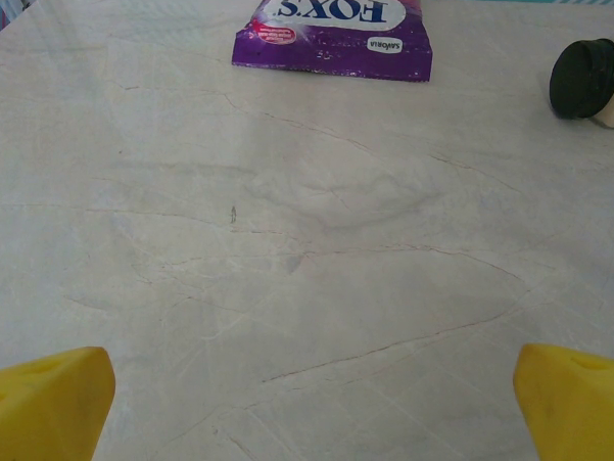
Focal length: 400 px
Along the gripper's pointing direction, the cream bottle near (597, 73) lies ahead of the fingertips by 164 millimeters.
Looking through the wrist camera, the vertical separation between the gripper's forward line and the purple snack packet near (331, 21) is 72 millimeters up.
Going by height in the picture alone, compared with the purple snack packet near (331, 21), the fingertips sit lower.
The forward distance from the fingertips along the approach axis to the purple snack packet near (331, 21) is 240 millimeters.
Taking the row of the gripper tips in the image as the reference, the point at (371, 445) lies below it.
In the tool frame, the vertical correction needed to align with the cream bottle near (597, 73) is 48 millimeters up.
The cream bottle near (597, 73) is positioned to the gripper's right.
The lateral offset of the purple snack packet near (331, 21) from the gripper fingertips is 15 millimeters right.
